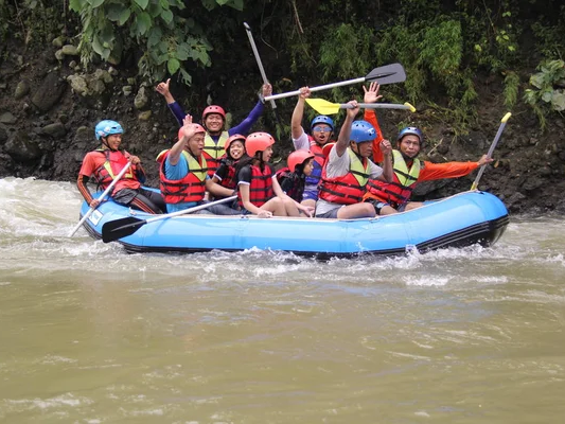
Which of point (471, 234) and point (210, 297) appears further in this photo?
point (471, 234)

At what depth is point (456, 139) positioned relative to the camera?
31.3ft

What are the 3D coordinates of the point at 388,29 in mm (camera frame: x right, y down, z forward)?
(1355, -2339, 10024)

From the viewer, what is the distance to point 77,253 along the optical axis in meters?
6.61

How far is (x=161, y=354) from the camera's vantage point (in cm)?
390

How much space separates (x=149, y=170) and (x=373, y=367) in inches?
292

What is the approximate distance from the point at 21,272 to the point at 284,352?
266 centimetres

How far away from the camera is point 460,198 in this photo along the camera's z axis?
640cm

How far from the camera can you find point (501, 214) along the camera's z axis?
635 cm

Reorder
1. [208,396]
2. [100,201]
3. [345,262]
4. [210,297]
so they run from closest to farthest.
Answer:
[208,396]
[210,297]
[345,262]
[100,201]

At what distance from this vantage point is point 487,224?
6.24 meters

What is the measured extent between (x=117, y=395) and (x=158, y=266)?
273cm

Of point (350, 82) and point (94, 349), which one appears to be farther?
point (350, 82)

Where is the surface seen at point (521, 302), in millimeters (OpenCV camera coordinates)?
(1467, 557, 4834)

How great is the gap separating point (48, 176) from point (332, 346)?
25.9 feet

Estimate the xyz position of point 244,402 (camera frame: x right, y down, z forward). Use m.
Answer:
(-0.16, 0.81, 3.34)

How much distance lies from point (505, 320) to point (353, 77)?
5890 mm

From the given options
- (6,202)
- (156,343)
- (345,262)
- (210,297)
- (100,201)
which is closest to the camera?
(156,343)

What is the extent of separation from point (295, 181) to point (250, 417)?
13.4 feet

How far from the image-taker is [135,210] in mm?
7310

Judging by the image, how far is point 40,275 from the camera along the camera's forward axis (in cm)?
568

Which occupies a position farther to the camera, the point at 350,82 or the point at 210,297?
the point at 350,82

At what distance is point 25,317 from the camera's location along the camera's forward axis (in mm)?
4542
